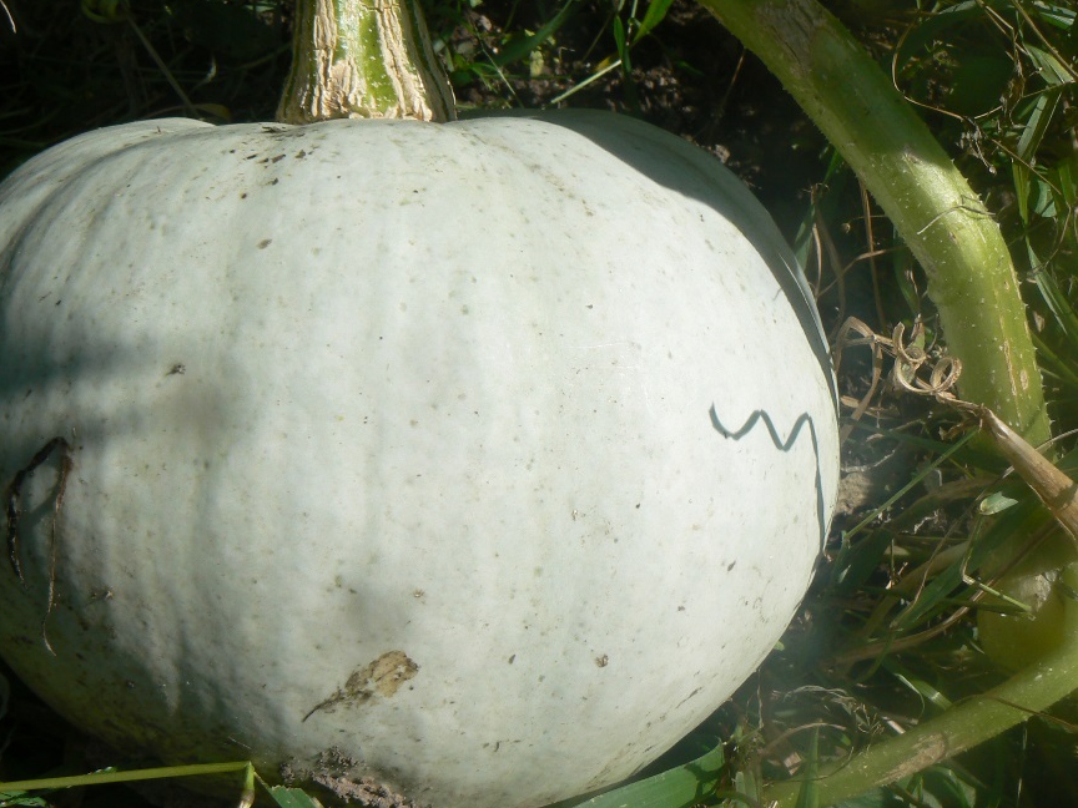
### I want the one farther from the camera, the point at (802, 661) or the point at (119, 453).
The point at (802, 661).

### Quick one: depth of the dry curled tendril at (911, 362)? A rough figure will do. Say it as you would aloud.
Five hundred fifty-nine millimetres.

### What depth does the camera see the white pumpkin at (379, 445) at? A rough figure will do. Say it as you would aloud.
Five hundred one millimetres.

